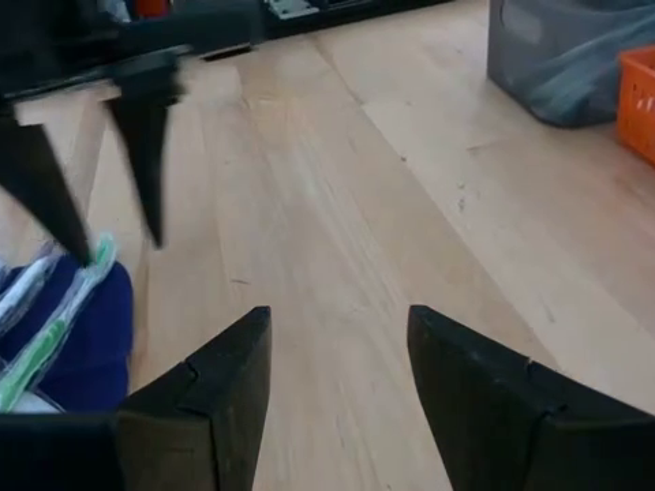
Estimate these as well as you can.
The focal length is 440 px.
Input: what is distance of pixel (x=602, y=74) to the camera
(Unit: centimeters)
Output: I'd say 31 cm.
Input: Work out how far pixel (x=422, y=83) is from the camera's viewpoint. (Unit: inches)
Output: Pixel (x=422, y=83) sits about 16 in away.
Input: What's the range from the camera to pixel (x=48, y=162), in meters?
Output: Approximately 0.20 m.
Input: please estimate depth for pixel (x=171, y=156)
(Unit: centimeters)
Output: That's 36 cm.
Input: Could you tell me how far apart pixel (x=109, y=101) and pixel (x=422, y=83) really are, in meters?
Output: Approximately 0.31 m.
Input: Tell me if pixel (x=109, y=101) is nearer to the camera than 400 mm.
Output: Yes.
